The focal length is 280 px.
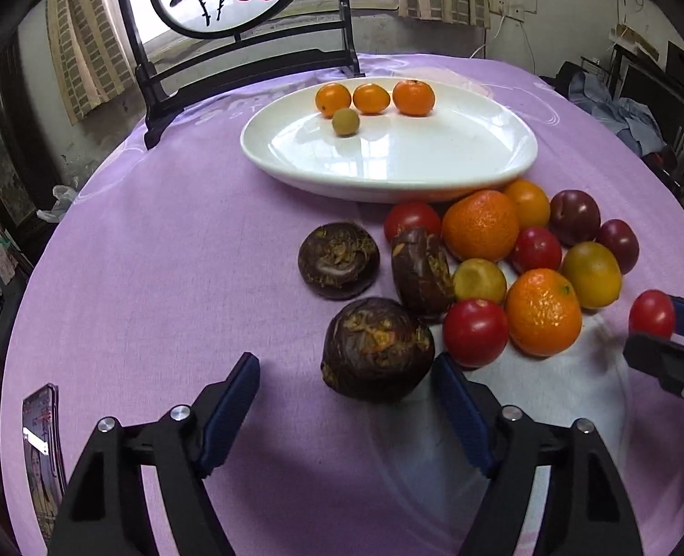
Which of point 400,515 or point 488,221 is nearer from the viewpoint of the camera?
point 400,515

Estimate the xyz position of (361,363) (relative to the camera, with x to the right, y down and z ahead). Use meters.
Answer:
(0.007, 0.032, 0.100)

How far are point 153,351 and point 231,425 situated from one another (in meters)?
0.09

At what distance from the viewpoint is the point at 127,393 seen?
0.12 m

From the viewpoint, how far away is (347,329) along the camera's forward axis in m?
0.11

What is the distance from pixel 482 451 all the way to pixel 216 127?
392 mm

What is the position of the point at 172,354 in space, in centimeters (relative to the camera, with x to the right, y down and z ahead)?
(-9.4, 4.2, 13.1)

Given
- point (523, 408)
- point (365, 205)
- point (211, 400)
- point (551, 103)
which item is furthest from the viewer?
point (551, 103)

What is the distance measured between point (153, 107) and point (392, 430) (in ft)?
1.77

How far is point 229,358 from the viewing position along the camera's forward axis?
0.13 meters

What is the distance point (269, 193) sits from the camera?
0.20 metres

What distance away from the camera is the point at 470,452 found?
0.220 feet

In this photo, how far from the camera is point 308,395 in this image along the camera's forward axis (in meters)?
0.12

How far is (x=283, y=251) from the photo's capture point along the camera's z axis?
165 mm

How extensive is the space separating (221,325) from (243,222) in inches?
3.06

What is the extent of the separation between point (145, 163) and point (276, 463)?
37.1cm

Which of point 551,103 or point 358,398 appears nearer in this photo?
point 358,398

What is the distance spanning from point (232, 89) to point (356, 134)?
298mm

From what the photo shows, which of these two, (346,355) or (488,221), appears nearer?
(346,355)

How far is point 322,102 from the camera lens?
24.8 cm

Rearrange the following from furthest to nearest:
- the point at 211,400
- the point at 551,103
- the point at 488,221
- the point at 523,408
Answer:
the point at 551,103 > the point at 488,221 > the point at 523,408 > the point at 211,400

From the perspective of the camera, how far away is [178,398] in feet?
0.38

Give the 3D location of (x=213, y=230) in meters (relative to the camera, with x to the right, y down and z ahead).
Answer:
(-0.092, -0.034, 0.183)
